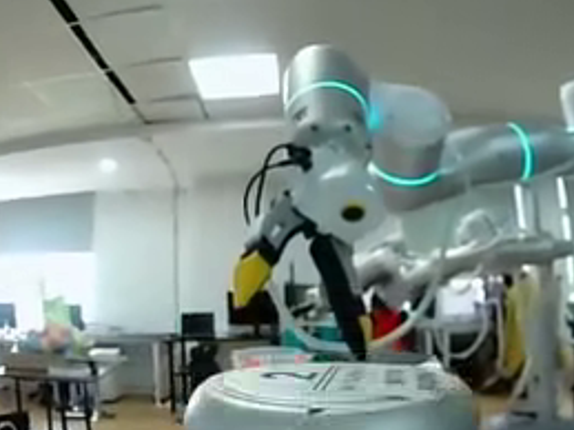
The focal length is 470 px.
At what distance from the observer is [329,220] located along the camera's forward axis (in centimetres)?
45.2

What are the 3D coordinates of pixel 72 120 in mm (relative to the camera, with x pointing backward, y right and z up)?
(-3780, -1885, 862)

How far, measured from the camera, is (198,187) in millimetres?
4865

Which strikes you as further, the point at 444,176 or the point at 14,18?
the point at 14,18

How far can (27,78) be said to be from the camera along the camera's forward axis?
115.67 inches

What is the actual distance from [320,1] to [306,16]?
0.562 ft

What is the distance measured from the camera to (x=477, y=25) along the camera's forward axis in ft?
8.68

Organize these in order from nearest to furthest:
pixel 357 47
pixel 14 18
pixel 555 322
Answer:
pixel 555 322 → pixel 14 18 → pixel 357 47

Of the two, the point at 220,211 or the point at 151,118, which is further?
the point at 220,211

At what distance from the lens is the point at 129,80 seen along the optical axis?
323.6cm

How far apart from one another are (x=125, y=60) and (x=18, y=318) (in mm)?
3102

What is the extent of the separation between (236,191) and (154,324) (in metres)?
1.61

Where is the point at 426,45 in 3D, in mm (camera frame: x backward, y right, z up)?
(-2942, 926, 1167)

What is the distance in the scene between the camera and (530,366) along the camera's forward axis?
6.511 ft

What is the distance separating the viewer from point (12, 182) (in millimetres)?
4708

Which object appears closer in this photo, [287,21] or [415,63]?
[287,21]

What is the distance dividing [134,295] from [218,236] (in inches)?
41.89

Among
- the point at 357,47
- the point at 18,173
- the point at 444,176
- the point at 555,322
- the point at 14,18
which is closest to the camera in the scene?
the point at 444,176

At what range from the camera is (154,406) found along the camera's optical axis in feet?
14.71

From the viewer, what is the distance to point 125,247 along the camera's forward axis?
4654mm

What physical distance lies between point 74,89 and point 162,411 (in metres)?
3.14

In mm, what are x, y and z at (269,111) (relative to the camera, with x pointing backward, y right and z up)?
(-3964, -154, 886)

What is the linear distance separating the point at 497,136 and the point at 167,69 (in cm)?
293.3
